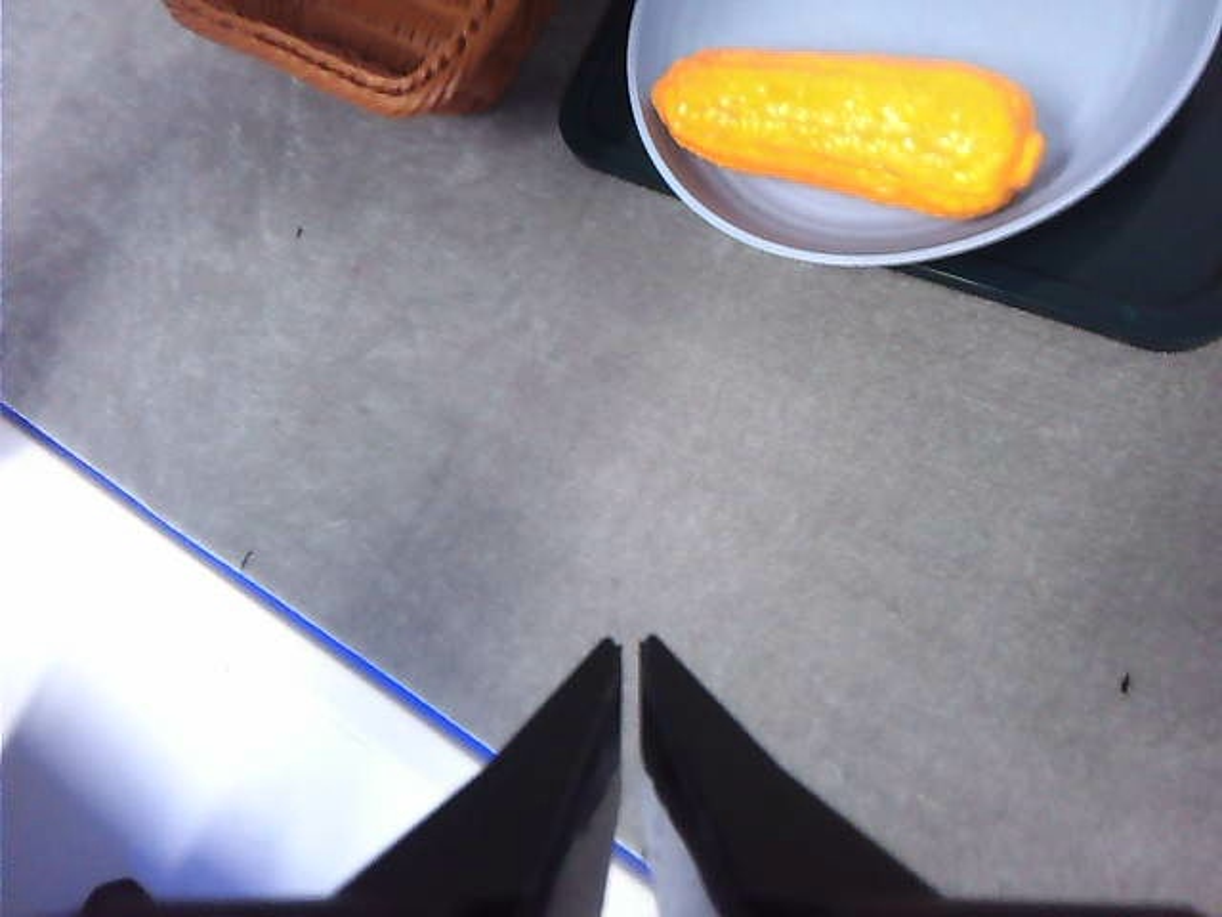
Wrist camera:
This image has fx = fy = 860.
true length of the corn	135 mm
